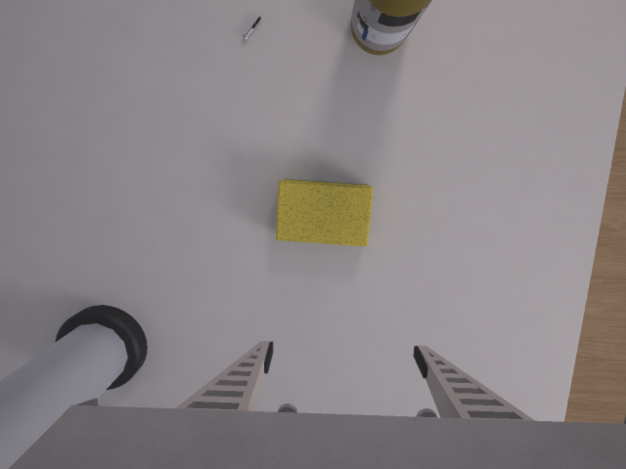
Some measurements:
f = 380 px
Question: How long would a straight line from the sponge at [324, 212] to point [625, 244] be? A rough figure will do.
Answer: 117cm.

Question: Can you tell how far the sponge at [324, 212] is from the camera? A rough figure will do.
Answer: 34cm.

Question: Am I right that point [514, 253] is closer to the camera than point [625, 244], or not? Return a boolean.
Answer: True

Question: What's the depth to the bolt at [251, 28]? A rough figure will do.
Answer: 34cm.

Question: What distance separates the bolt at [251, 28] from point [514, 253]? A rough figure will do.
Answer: 33cm.

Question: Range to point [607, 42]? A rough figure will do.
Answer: 33cm.

